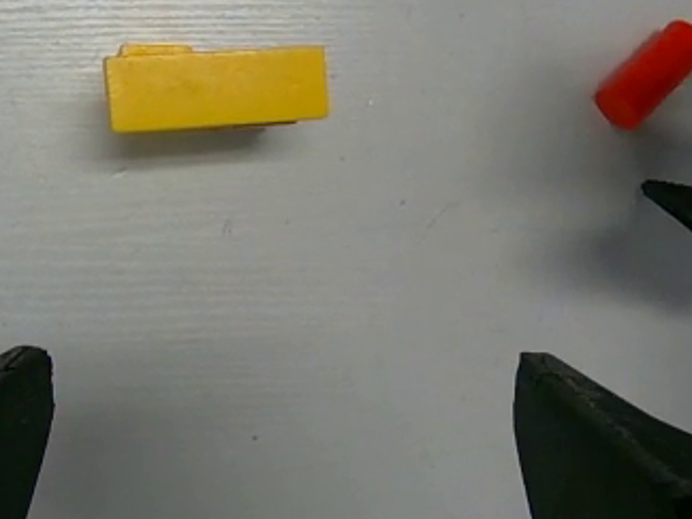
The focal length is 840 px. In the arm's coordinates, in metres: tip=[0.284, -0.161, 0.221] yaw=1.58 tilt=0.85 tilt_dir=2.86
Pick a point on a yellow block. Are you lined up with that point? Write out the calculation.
Yellow block: pixel (161, 86)
Where the gripper would land if it went straight down: (144, 275)
Gap right in the image: about 0.000 m
Gap up in the image: about 0.068 m
Image right, in the arm's axes = (cos(yaw), sin(yaw)) = (cos(1.58), sin(1.58)) = (-0.009, 1.000)
Image up, in the arm's axes = (-sin(yaw), cos(yaw)) = (-1.000, -0.009)
Move = gap right * image right + gap up * image up = 0.000 * (-0.009, 1.000) + 0.068 * (-1.000, -0.009) = (-0.068, -0.001) m
Goal = tip + move = (0.284, -0.161) + (-0.068, -0.001) = (0.216, -0.162) m
Length of the move = sqrt((-0.068)^2 + (-0.001)^2) = 0.068 m
Lined up (within 0.02 m)? 0.068 >= 0.02, so no
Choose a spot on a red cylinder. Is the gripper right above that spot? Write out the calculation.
Red cylinder: pixel (669, 58)
Where the gripper would land if it went straight down: (144, 275)
Gap right in the image: about 0.231 m
Gap up in the image: about 0.096 m
Image right, in the arm's axes = (cos(yaw), sin(yaw)) = (cos(1.58), sin(1.58)) = (-0.009, 1.000)
Image up, in the arm's axes = (-sin(yaw), cos(yaw)) = (-1.000, -0.009)
Move = gap right * image right + gap up * image up = 0.231 * (-0.009, 1.000) + 0.096 * (-1.000, -0.009) = (-0.098, 0.230) m
Goal = tip + move = (0.284, -0.161) + (-0.098, 0.230) = (0.186, 0.069) m
Length of the move = sqrt((-0.098)^2 + 0.230^2) = 0.250 m
Lined up (within 0.02 m)? 0.250 >= 0.02, so no
